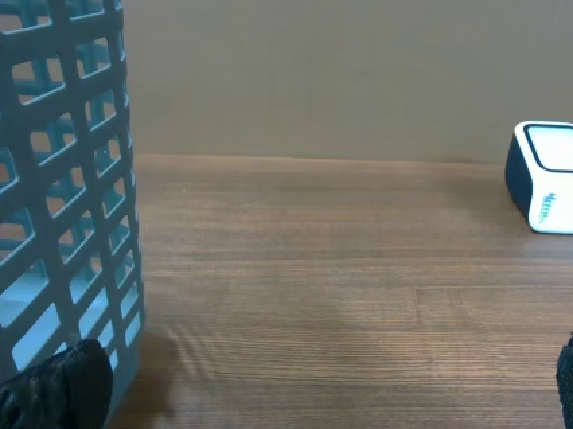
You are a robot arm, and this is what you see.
Input: Relative to where the hand is now, is the grey basket at pixel (23,254) left or right?
Output: left
Input: How far in front of the tool tip does the grey basket at pixel (23,254) sit along the approach axis, ignoring sideways offset? [millimetres] Number only.
Output: 60
